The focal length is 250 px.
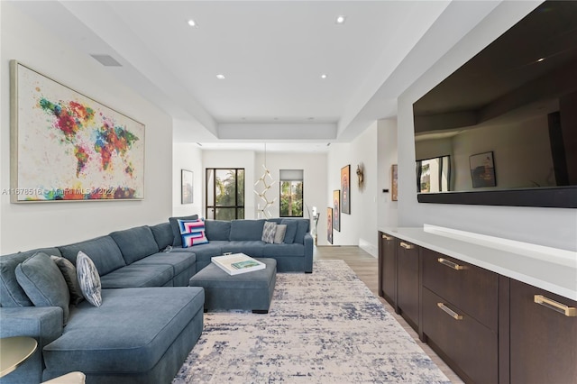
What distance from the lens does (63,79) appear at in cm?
233

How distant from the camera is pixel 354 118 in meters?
4.41

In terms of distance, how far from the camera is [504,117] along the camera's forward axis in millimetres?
1705

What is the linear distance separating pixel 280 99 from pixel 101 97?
8.56 ft

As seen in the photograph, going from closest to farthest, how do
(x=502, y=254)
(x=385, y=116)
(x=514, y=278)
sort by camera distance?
(x=514, y=278) < (x=502, y=254) < (x=385, y=116)

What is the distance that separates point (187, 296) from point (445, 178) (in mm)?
2511

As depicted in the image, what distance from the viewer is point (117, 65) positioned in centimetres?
267

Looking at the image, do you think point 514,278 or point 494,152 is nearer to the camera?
point 514,278

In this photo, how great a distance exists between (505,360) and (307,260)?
9.17 feet

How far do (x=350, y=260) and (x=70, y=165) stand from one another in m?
4.23

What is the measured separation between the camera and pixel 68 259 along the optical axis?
2.16 metres

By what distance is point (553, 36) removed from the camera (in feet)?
4.54

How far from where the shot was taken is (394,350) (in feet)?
6.54

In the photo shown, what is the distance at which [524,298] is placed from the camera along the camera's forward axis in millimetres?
1186

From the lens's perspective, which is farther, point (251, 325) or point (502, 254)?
point (251, 325)

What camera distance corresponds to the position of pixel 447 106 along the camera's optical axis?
2311 mm

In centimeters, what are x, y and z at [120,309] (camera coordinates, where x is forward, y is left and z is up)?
(174, 117, -82)

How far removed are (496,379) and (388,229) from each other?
169 centimetres

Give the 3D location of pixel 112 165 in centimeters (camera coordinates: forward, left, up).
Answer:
(302, 212, 32)

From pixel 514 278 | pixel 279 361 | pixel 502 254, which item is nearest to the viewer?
pixel 514 278

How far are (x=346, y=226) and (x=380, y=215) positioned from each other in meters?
2.26

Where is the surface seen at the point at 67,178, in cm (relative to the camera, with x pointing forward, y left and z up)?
(236, 208, 13)
